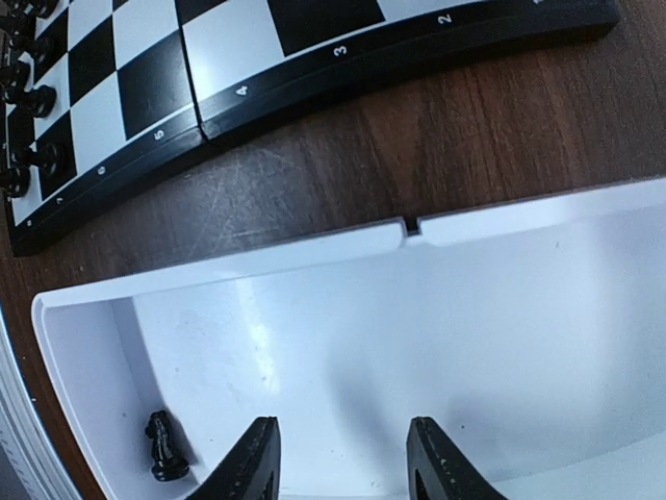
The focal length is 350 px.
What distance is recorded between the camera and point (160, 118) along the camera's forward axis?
0.340 feet

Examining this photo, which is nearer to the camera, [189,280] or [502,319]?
[189,280]

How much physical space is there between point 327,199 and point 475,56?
0.065 meters

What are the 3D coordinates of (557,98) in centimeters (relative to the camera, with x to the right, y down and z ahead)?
(7.1, -4.8, 9.2)

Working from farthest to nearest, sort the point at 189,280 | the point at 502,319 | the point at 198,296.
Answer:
the point at 198,296 > the point at 502,319 > the point at 189,280

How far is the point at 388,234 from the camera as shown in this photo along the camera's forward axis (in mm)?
69

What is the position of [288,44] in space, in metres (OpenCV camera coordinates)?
(-0.015, -0.060, 0.093)

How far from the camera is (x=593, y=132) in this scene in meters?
0.091

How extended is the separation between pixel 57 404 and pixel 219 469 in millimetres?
186

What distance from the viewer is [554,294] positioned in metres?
0.096

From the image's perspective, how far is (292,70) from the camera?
0.306 ft

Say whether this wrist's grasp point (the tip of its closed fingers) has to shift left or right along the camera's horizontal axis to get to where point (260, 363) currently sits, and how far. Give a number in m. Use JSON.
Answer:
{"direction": "left", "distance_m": 0.029}

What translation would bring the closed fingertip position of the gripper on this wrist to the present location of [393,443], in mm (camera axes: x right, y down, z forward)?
(18, 15, 20)

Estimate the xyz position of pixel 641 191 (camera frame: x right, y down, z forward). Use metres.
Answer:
(0.065, -0.012, 0.056)

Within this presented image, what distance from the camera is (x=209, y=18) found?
3.79 inches

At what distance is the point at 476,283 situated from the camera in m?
0.101

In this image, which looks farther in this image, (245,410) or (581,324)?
(245,410)

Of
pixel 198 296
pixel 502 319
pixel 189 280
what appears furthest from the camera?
pixel 198 296

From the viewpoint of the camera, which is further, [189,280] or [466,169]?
[466,169]

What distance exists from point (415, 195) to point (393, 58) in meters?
0.041

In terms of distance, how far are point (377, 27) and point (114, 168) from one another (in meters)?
0.101

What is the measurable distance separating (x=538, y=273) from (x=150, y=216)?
141mm

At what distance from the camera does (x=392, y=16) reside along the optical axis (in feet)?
0.281

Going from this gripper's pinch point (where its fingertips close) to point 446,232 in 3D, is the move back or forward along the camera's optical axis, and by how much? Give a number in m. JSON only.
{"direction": "back", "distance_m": 0.026}

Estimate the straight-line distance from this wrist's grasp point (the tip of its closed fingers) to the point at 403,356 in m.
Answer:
0.032

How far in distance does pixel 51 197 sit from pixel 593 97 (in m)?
0.216

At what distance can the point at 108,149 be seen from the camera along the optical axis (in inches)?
4.31
